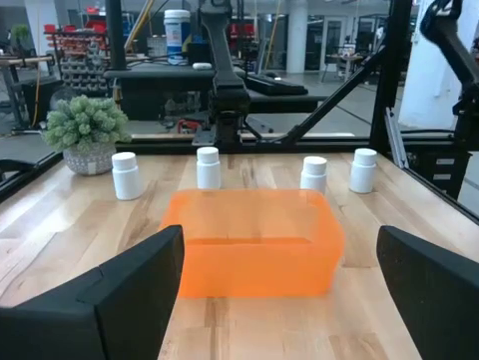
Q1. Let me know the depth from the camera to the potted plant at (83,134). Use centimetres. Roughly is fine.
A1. 61 centimetres

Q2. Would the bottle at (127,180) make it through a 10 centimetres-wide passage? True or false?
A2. true

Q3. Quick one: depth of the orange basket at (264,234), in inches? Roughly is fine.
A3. 18 inches

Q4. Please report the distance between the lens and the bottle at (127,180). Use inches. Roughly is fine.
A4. 21 inches

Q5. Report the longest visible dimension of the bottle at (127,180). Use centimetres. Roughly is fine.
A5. 8 centimetres

